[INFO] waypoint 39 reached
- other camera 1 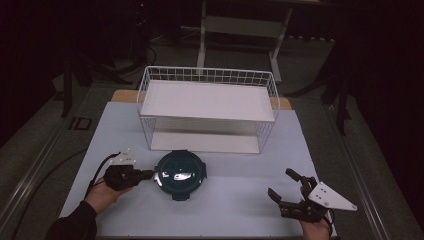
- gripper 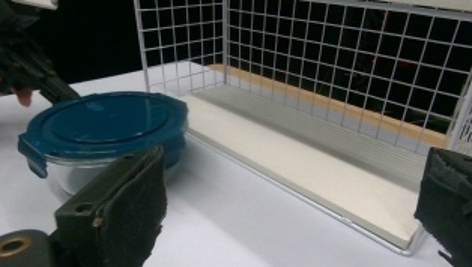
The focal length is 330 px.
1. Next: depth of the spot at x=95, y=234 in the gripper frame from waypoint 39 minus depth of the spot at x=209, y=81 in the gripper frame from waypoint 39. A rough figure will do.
approximately -0.59 metres
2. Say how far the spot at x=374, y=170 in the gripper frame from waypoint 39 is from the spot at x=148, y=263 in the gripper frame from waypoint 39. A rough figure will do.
approximately 0.25 metres
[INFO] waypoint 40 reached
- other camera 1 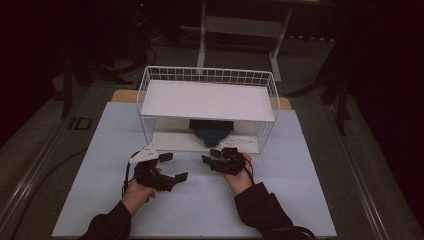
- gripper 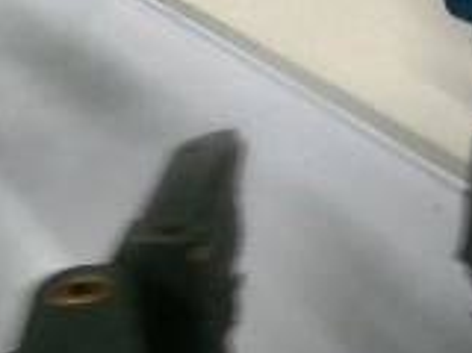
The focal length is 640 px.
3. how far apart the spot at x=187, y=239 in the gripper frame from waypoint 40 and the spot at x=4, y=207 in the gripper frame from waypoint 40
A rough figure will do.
approximately 0.15 metres
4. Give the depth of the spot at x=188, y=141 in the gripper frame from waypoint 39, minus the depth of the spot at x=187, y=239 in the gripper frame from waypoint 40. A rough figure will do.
0.35 metres
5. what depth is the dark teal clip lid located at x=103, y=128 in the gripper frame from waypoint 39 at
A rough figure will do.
approximately 0.32 metres
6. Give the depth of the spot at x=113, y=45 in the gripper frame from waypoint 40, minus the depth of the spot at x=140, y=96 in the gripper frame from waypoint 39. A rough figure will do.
-0.14 metres
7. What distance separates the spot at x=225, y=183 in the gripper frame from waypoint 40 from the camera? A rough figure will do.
approximately 0.09 metres
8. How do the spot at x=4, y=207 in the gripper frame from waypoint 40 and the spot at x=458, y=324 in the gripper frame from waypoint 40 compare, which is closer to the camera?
the spot at x=458, y=324 in the gripper frame from waypoint 40
